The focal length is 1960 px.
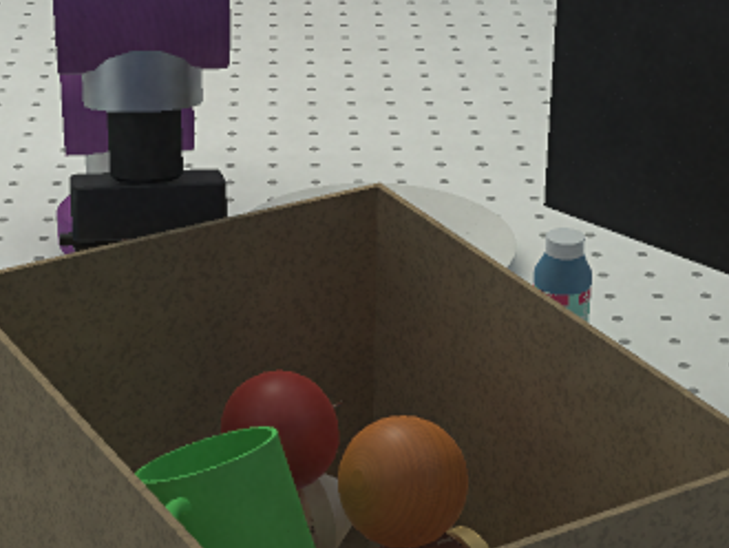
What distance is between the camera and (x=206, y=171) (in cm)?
130.6

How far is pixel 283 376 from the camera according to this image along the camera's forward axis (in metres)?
1.22

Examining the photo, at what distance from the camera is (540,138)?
1959 millimetres

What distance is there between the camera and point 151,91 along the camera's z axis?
123.6 centimetres

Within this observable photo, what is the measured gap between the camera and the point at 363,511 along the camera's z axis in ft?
3.76

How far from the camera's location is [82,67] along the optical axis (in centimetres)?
123.9
